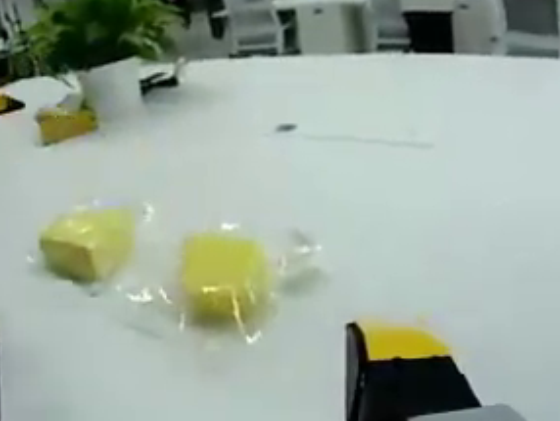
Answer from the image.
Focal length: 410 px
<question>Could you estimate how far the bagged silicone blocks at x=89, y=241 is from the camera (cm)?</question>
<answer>Approx. 37.8 centimeters.</answer>
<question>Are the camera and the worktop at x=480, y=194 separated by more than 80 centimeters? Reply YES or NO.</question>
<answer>NO.</answer>
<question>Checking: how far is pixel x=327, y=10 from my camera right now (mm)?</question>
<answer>Approx. 2931 millimeters.</answer>
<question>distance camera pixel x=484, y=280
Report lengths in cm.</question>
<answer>Approx. 33.8 centimeters.</answer>
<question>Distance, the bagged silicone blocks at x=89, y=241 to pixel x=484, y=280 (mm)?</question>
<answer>Approx. 376 millimeters.</answer>
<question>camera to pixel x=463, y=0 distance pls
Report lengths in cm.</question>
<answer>Approx. 249.7 centimeters.</answer>
